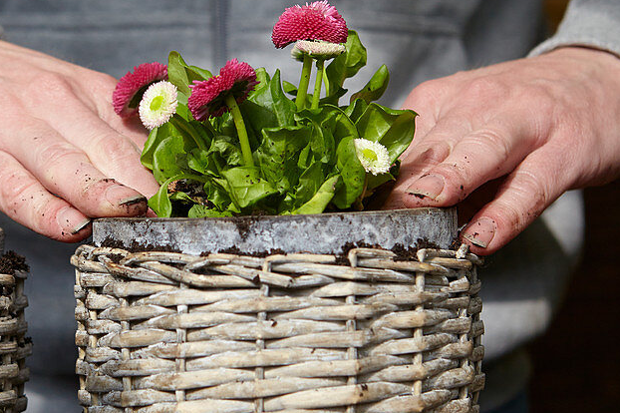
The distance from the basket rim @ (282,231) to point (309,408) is 79 mm.
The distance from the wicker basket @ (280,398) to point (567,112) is 289 mm.
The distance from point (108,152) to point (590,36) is 352 mm.
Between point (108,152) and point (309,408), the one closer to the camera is point (309,408).
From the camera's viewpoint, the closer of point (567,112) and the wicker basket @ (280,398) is the wicker basket @ (280,398).
